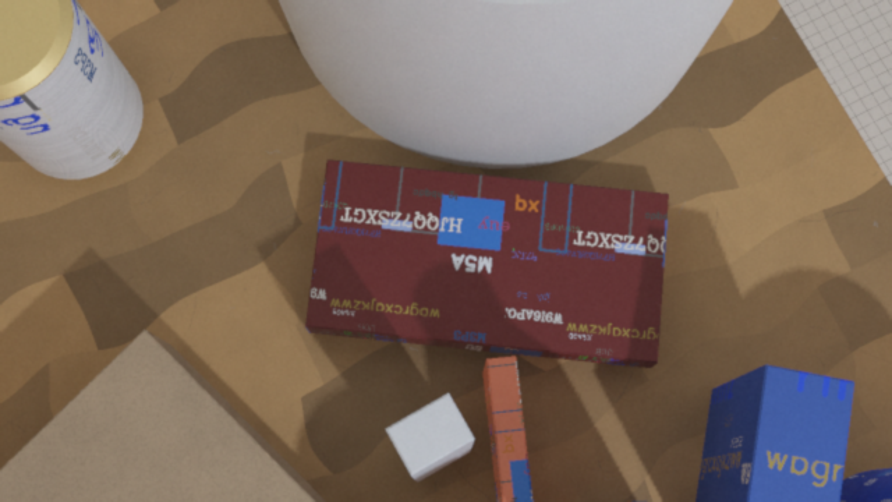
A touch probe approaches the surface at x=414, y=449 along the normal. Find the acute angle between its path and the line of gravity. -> 0 degrees
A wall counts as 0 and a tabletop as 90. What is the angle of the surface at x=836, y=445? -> 89 degrees
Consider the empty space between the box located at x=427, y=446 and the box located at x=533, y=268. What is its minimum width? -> 31 mm
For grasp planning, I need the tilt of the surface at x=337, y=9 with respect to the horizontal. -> 90 degrees
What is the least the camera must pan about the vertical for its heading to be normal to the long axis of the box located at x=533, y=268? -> 6 degrees
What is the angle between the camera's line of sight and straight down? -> 12 degrees
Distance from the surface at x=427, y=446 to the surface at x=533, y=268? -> 129 mm
